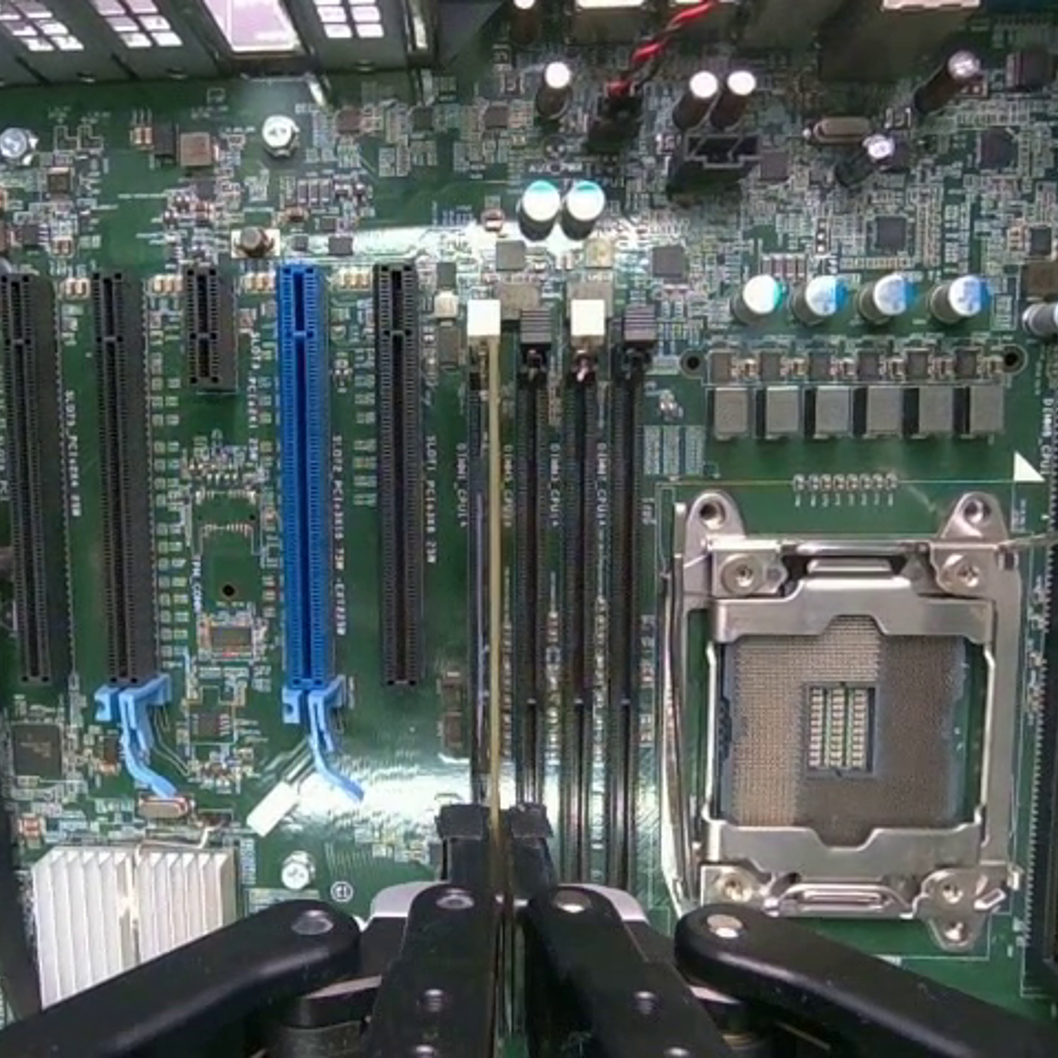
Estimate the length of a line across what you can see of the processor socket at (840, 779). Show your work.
Real size ~ 8.3 cm
Endpoints: (839, 914), (842, 540)
Size in the image = sqrt((842 - 839)**2 + (914 - 540)**2) = 374 px
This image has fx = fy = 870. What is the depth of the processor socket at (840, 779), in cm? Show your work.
Distance = focal length * real size / size in the image = 870 * 8.3 / 374 = 19.3 cm
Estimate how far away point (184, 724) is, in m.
0.200
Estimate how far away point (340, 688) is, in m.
0.193
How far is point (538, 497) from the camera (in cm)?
18.8
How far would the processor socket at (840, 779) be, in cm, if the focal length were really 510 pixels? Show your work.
Distance = focal length * real size / size in the image = 510 * 8.3 / 374 = 11.3 cm
